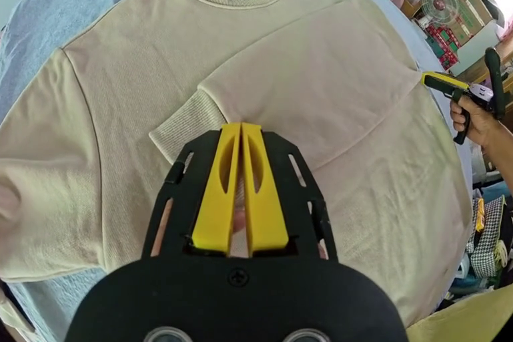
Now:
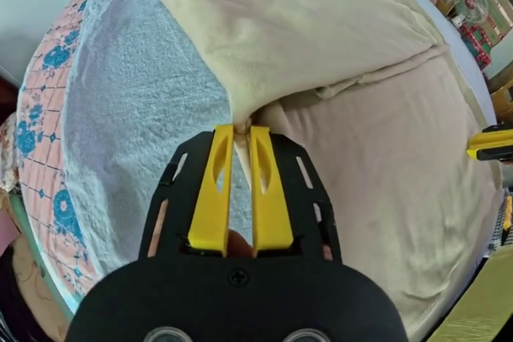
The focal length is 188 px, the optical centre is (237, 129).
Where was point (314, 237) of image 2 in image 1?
on the gripper
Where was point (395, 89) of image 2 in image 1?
[350, 165]
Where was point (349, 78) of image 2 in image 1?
hidden
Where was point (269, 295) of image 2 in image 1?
on the gripper
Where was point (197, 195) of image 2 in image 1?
on the gripper
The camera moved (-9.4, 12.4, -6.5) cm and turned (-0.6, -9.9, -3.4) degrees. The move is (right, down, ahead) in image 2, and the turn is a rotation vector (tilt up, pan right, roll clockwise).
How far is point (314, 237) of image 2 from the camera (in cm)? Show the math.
Same point in image 1: it moves with the camera, so can't triangulate
Depth by eye ≈ 6.1 cm
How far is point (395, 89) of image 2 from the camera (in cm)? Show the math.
Same point in image 1: (350, 165)
Lens distortion: too large to triangulate
Depth by eye ≈ 25.4 cm
